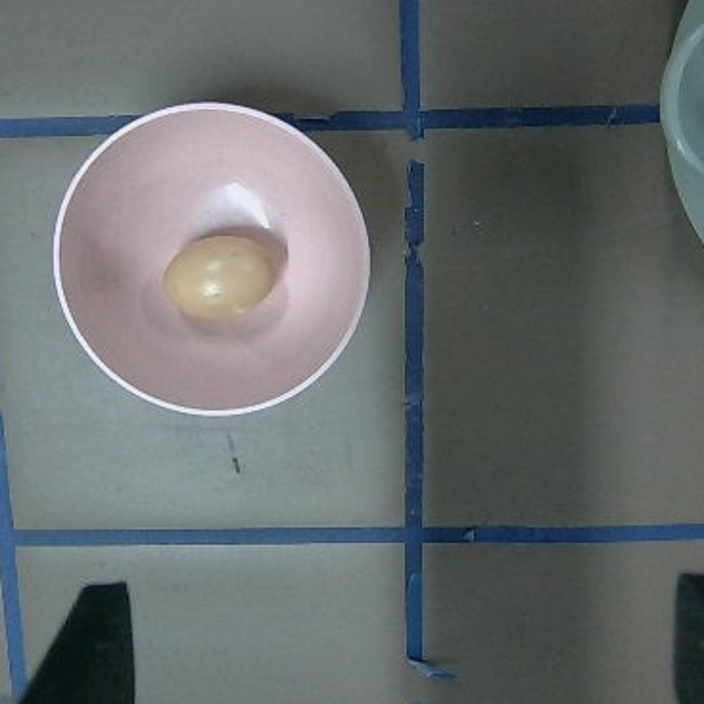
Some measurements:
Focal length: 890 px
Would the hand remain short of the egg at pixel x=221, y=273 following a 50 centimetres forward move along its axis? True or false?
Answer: False
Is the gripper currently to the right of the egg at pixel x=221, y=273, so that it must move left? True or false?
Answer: True
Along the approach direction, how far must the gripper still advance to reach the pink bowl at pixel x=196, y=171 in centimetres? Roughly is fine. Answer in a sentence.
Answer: In the pointing direction, the distance still to close between the jaws and the pink bowl at pixel x=196, y=171 is 31 centimetres.
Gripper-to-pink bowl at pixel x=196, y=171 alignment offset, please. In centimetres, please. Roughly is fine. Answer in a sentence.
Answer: Along its own axes, the gripper should go toward the pink bowl at pixel x=196, y=171 by 8 centimetres to the left and 8 centimetres up.
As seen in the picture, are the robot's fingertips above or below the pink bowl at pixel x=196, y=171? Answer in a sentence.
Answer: The robot's fingertips appear below the pink bowl at pixel x=196, y=171 in the picture.
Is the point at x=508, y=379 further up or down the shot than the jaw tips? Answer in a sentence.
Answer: The point at x=508, y=379 is further up in the shot.
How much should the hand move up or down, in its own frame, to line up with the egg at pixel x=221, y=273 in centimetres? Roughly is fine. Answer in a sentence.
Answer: On the wrist cam picture, the egg at pixel x=221, y=273 is away from where the fingers aim, vertically, by 3 centimetres up.
